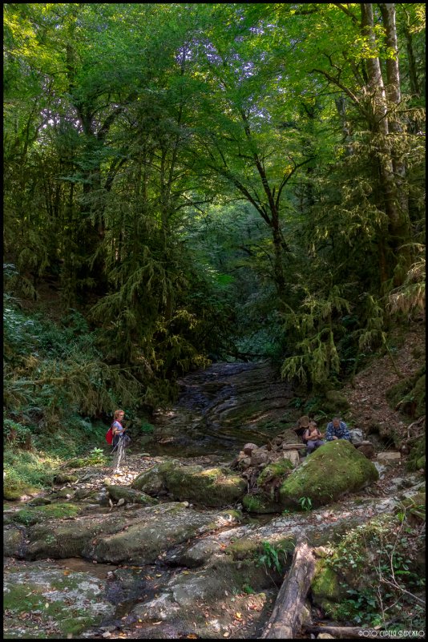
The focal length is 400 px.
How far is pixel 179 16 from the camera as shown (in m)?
14.2

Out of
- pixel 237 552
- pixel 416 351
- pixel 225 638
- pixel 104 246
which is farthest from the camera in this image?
pixel 104 246

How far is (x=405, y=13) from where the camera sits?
39.2 ft

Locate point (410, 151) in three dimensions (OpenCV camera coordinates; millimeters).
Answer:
(5300, -4555, 10789)

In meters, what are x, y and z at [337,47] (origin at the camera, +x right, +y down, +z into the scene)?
(3.49, -7.74, 11.35)

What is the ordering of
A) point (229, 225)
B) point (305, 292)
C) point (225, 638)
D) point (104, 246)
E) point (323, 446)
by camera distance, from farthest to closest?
point (229, 225), point (104, 246), point (305, 292), point (323, 446), point (225, 638)

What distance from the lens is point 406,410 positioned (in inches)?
359

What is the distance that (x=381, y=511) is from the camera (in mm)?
5871

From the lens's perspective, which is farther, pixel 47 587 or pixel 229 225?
pixel 229 225

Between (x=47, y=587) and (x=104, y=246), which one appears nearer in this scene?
(x=47, y=587)

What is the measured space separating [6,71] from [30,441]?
31.5 feet

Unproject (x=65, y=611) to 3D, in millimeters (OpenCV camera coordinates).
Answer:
(-1709, 3336, 4605)

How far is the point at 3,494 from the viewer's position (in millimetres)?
7473

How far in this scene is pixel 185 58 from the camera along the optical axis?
49.9 ft

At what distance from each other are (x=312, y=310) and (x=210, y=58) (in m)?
11.1

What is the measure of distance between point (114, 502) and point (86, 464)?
2.26 metres

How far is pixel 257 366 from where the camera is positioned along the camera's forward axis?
66.1 feet

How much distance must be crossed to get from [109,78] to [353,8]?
7938 mm

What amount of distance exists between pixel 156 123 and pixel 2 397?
10.6m

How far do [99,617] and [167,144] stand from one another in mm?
14116

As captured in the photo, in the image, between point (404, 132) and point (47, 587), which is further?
point (404, 132)

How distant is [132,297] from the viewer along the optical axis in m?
14.0

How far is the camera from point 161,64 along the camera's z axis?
1406cm
